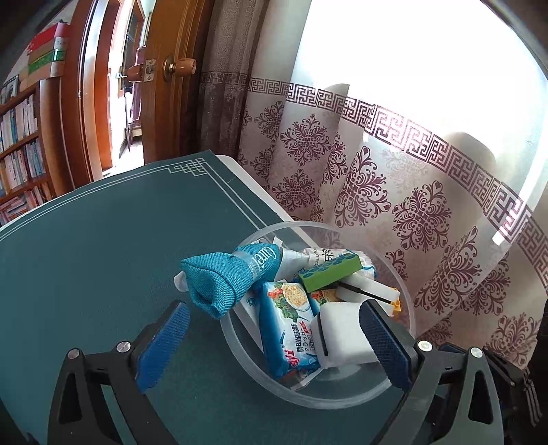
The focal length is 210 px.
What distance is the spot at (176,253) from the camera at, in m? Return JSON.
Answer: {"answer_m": 0.244}
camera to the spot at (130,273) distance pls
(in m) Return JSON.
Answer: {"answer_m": 0.207}
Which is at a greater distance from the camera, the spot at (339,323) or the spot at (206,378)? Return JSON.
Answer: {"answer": "spot at (206,378)"}
